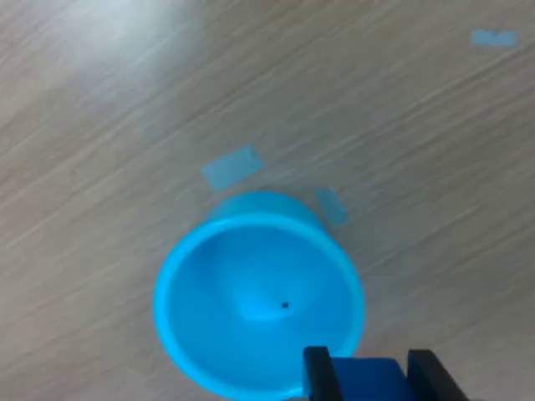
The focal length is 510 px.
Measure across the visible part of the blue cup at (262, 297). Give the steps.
Real size ≈ 9.9 cm
Edge pixels: (178, 366), (333, 240)
Apparent size = √((333 - 178)² + (366 - 240)²) = 200 px
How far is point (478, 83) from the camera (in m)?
0.28
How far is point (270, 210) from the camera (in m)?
0.24
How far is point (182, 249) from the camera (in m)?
0.23
